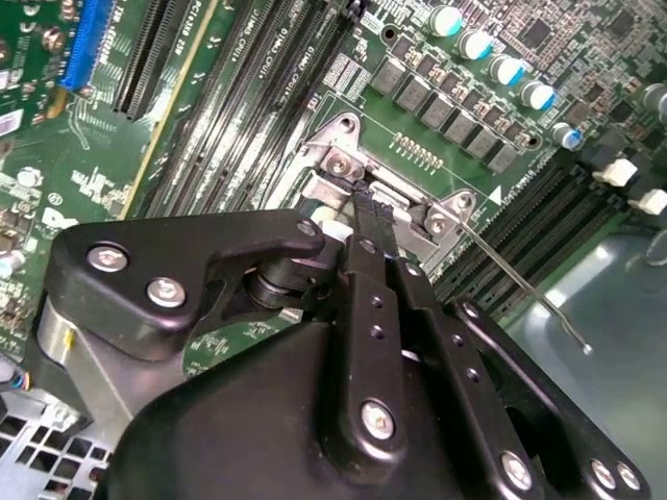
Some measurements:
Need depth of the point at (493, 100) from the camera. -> 0.144 meters.
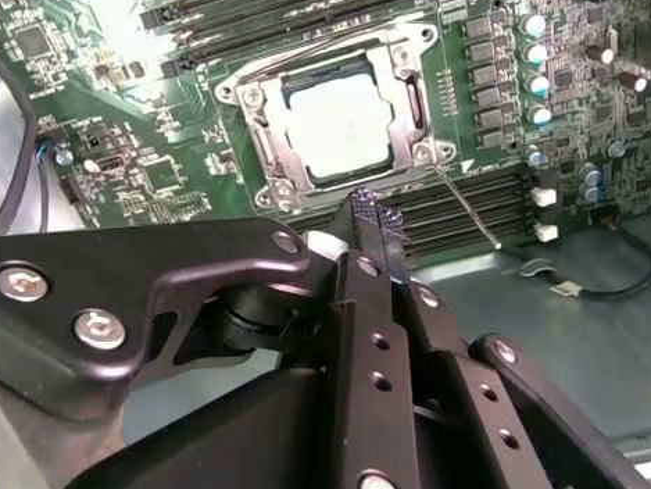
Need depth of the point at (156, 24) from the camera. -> 0.239 meters.
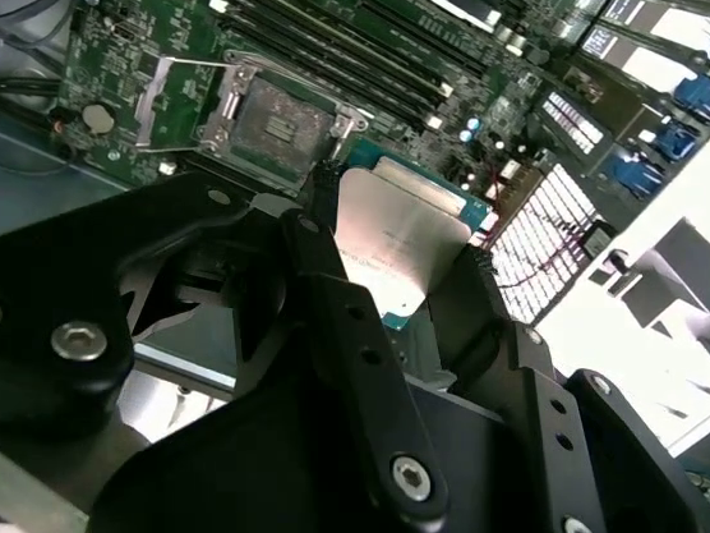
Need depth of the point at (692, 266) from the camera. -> 0.371 meters.
